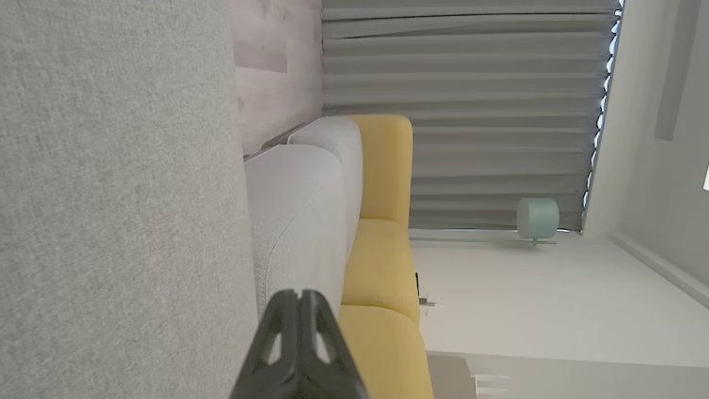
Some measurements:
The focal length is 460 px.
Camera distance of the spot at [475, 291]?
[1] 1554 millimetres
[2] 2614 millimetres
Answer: 2
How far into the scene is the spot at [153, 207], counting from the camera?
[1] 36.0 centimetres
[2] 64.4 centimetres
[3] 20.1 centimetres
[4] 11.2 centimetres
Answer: 3
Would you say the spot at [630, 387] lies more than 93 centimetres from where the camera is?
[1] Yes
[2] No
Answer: 1
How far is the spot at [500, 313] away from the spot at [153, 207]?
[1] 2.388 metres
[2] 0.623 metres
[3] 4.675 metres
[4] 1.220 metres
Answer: 1
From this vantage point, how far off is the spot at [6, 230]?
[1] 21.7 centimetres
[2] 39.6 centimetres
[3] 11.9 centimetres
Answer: 3
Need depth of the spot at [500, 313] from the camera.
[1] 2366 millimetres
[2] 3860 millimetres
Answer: 1
